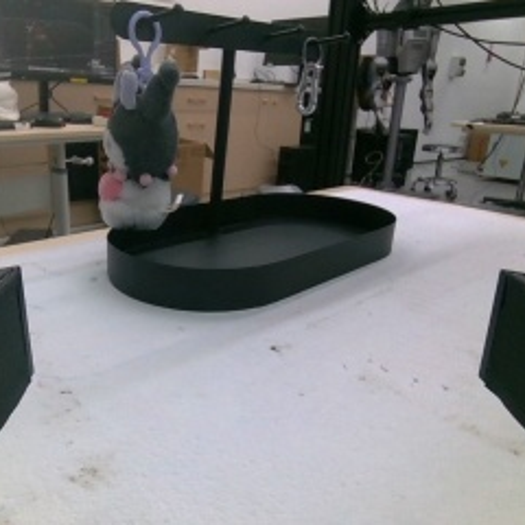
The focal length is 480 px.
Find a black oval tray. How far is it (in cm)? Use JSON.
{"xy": [237, 252], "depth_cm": 42.1}
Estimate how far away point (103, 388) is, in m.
0.23
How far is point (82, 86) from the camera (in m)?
2.35
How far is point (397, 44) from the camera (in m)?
3.20
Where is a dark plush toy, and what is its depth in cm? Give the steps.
Pixel: (141, 134)
Opposite edges: (132, 227), (147, 79)
Span in the image = sqrt((147 - 132)**2 + (227 - 79)**2) = 149 px
Physical span ~ 10.8 cm
Depth = focal length * physical span / span in the image = 480 * 10.8 / 149 = 34.8 cm
